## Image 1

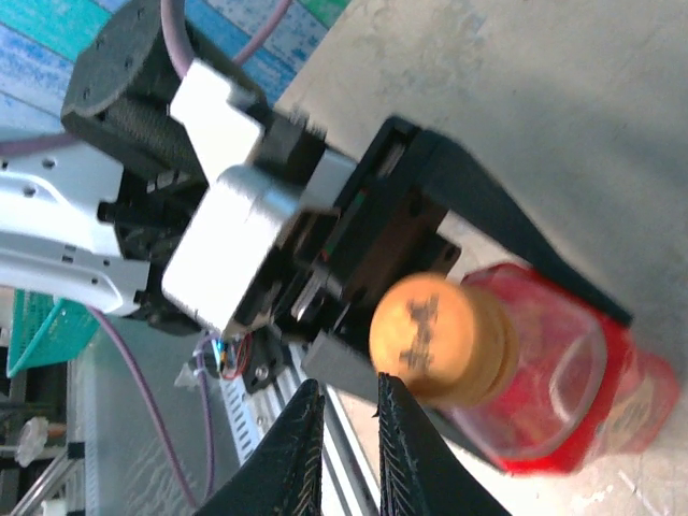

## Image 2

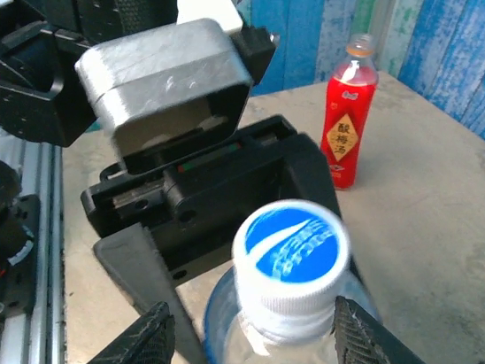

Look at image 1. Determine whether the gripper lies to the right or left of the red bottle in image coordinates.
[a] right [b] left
b
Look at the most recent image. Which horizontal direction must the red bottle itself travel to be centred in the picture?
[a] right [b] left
b
